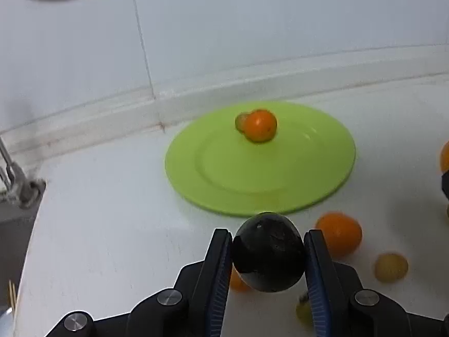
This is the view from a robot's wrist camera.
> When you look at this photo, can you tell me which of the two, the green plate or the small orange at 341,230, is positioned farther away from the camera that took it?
green plate
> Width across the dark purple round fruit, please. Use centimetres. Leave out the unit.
2.6
